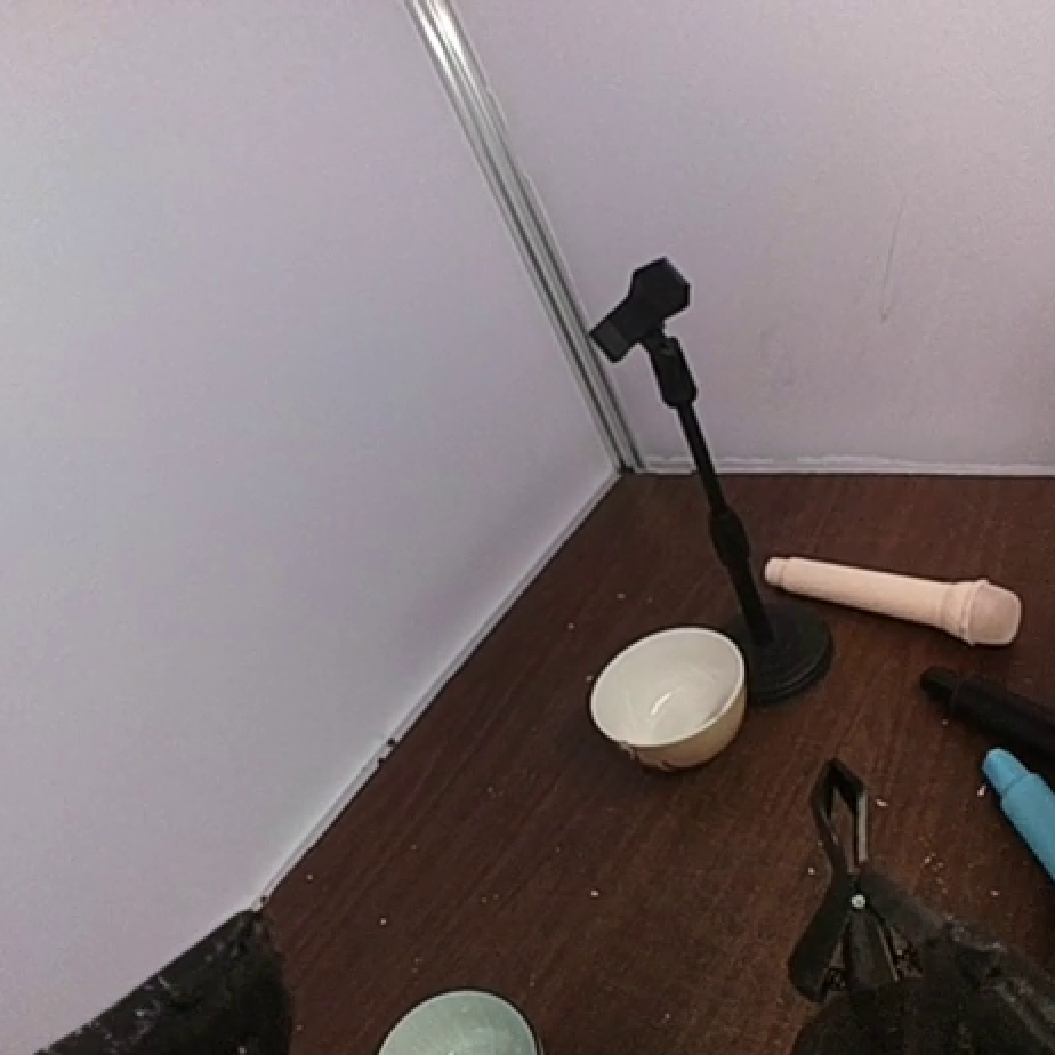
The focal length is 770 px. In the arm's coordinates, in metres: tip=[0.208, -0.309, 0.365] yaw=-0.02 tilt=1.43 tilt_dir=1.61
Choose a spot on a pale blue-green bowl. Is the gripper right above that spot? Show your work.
Pale blue-green bowl: pixel (466, 1044)
Going straight down, the gripper lands: below the picture
Gap right in the picture ≈ -0.213 m
Gap up in the picture ≈ 0.136 m
Picture right, in the arm's axes = (cos(yaw), sin(yaw)) = (cos(-0.02), sin(-0.02)) = (1.000, -0.020)
Picture up, in the arm's axes = (-sin(yaw), cos(yaw)) = (0.020, 1.000)
Move = gap right * picture right + gap up * picture up = -0.213 * (1.000, -0.020) + 0.136 * (0.020, 1.000) = (-0.210, 0.140) m
Goal = tip + move = (0.208, -0.309) + (-0.210, 0.140) = (-0.002, -0.169) m
Length of the move = sqrt((-0.210)^2 + 0.140^2) = 0.252 m
Lined up (within 0.02 m)? 0.252 >= 0.02, so no
